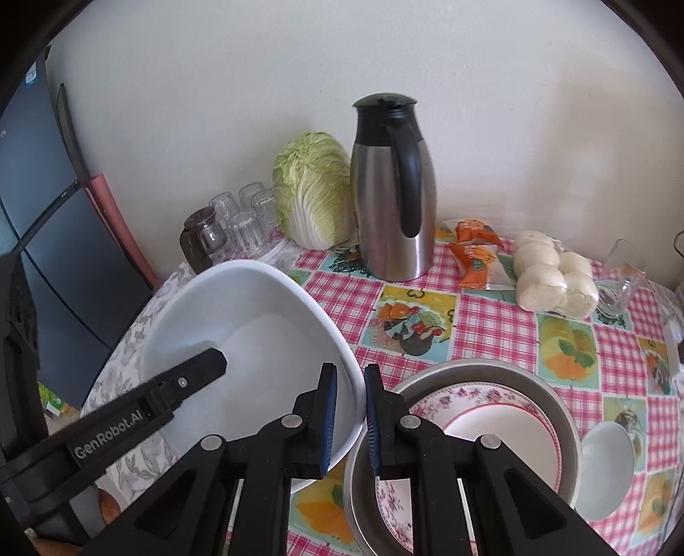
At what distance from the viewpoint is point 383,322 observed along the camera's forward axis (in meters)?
0.366

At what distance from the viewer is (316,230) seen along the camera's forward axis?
42.7 cm

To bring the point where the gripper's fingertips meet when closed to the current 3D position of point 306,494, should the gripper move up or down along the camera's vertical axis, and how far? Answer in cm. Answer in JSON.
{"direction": "down", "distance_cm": 17.4}

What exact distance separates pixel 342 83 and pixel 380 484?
1.932ft

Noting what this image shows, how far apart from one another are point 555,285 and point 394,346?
247mm

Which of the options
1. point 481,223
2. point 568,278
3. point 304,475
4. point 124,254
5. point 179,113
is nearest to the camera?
point 304,475

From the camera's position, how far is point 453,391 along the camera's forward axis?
235 mm

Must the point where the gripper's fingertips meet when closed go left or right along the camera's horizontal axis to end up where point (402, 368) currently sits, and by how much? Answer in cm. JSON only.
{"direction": "right", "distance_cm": 6.9}

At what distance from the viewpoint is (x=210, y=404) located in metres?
0.139

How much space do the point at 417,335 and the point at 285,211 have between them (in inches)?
11.31

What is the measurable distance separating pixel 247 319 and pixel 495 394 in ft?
0.788

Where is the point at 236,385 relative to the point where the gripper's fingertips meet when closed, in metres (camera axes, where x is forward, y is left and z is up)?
(0.018, 0.070, -0.015)

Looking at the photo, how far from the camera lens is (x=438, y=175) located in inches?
17.77

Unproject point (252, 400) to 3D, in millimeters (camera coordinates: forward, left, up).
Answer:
(148, 58, -62)

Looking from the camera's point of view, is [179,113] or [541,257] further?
[179,113]

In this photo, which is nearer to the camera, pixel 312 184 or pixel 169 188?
pixel 312 184

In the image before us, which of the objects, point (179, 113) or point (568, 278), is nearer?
point (568, 278)

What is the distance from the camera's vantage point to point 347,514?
16.6 centimetres

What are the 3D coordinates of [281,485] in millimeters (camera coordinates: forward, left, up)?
(51, 16, -45)

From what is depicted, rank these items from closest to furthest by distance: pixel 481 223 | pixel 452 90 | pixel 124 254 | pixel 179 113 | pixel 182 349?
pixel 182 349 < pixel 452 90 < pixel 481 223 < pixel 179 113 < pixel 124 254

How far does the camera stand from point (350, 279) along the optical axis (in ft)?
1.438

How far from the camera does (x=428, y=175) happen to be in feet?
1.021

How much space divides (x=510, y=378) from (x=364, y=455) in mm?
165

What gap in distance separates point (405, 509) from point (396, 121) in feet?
1.305

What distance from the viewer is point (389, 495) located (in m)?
0.184

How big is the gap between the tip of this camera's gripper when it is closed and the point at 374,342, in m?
0.222

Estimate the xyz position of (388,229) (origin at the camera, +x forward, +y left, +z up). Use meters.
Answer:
(0.353, -0.058, 0.101)
